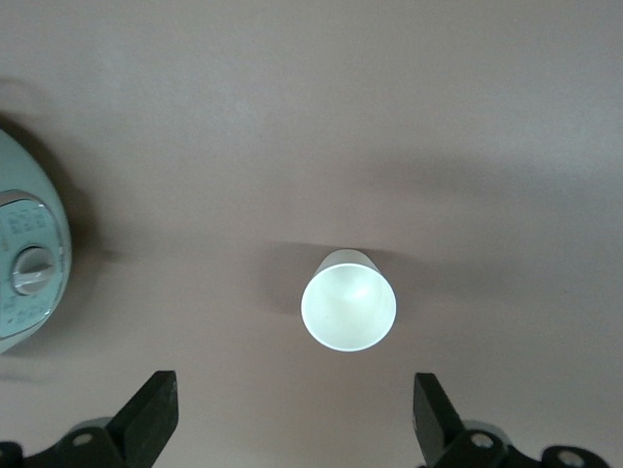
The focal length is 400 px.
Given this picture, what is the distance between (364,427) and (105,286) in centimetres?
32.3

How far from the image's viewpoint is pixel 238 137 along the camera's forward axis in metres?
0.38

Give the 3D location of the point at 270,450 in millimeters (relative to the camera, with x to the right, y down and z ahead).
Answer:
(-48, 253, 462)

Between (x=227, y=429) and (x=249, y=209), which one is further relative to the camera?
(x=227, y=429)

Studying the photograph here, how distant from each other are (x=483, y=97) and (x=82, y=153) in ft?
1.25

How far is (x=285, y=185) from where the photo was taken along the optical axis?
39.0 cm

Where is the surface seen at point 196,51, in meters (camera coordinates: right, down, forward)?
(-0.104, -0.165, 0.366)

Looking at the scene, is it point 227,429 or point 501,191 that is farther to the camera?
point 227,429

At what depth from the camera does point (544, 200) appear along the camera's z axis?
14.91 inches

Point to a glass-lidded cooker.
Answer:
(18, 268)

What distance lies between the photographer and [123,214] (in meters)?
0.41

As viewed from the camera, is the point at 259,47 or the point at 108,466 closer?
the point at 108,466

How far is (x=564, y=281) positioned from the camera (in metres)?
0.40

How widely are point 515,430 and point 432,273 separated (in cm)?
21.2

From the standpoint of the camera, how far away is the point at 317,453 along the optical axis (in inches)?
18.09

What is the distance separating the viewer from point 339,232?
398 mm

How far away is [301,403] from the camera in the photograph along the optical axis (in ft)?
1.46

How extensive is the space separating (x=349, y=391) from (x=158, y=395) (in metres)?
0.34
